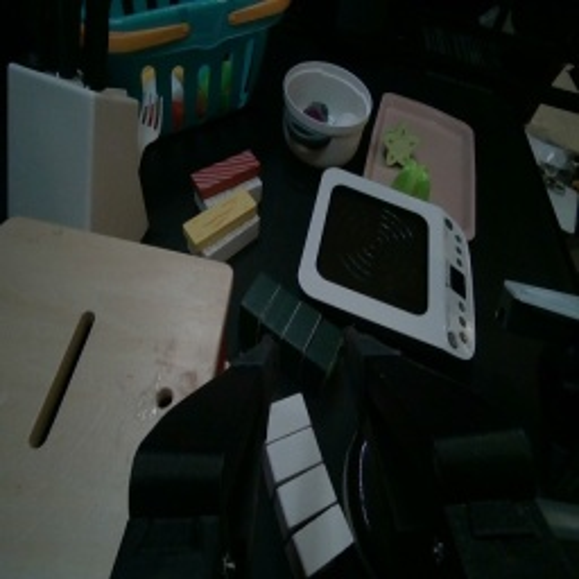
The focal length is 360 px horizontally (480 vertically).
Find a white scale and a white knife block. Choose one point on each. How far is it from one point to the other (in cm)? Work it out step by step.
White scale: pixel (378, 254), depth ≈ 38.5 cm
White knife block: pixel (73, 152), depth ≈ 28.6 cm
Offset across the image ≈ 27.8 cm
Depth offset = 38.5 - 28.6 = 9.9 cm
Straight-line distance = sqrt(offset across the image^2 + depth offset^2) = sqrt(27.8^2 + 9.9^2) = 29.5 cm
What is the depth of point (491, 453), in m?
0.070
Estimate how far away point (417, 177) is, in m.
0.457
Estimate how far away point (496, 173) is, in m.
0.553
